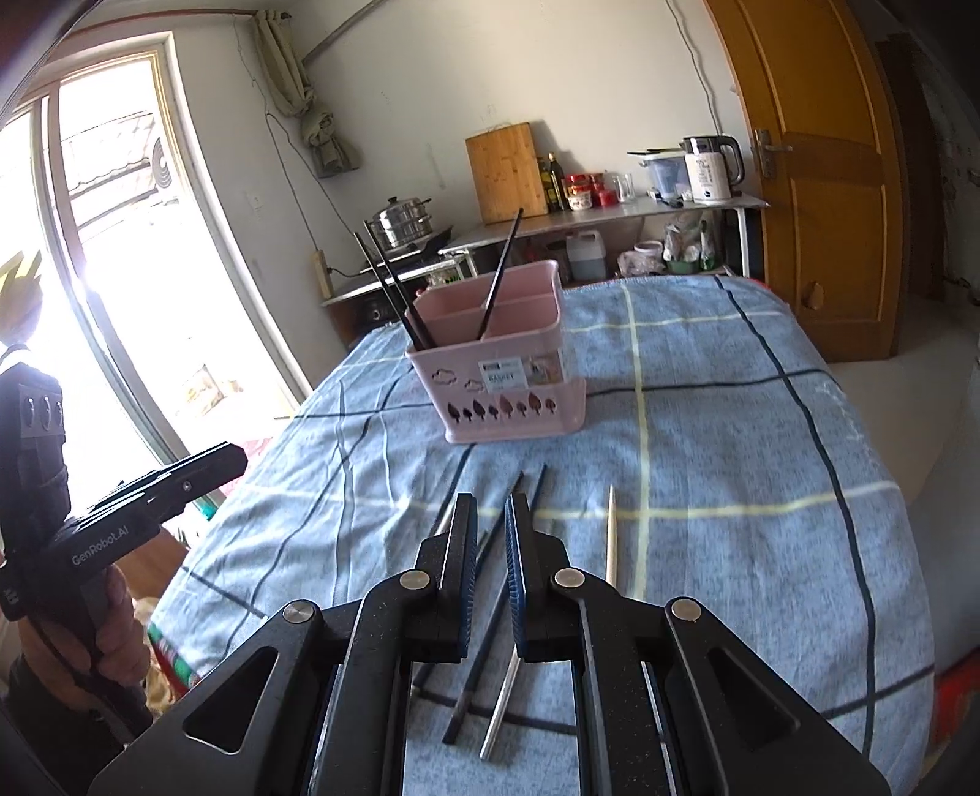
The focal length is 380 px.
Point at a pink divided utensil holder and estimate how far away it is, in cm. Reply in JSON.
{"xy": [512, 385], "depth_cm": 33.6}
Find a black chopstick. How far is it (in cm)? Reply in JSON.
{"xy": [498, 277], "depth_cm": 31.8}
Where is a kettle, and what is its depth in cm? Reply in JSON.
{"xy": [712, 180], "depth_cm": 87.1}
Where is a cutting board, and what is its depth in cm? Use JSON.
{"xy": [501, 156], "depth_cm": 136.7}
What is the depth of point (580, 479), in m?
0.299
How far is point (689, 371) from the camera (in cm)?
35.6
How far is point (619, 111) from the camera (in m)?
1.128
